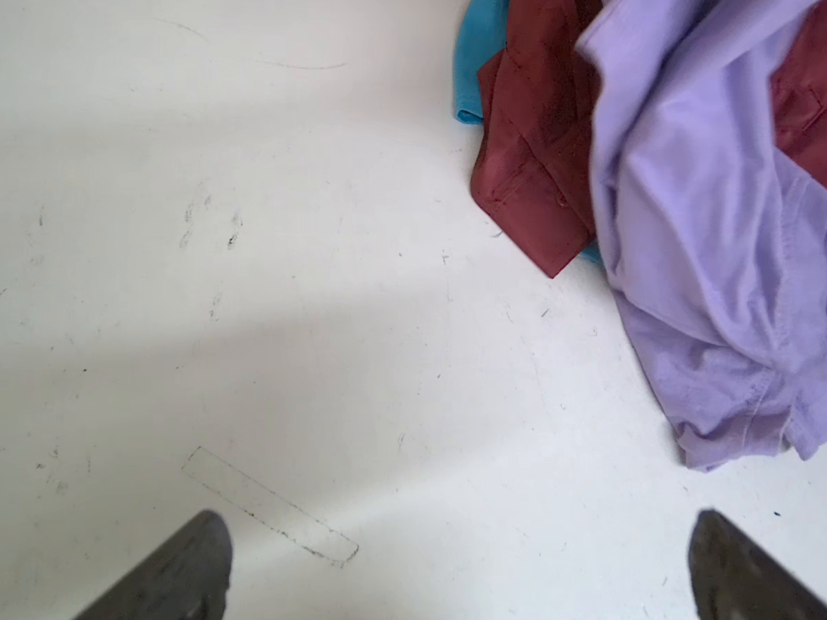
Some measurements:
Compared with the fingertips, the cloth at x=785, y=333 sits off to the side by 19.2 cm to the right.
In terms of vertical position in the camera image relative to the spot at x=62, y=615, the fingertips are further up.
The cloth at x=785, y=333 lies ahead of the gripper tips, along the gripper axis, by 16.5 cm.
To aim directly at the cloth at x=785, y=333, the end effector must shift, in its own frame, down.
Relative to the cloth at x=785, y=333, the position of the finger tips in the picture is lower.
